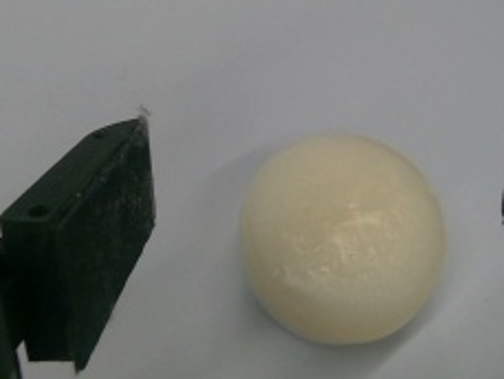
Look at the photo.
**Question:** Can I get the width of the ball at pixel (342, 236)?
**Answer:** About 6.3 cm across.

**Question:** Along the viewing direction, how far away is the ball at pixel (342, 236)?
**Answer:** The depth is 14.3 cm.

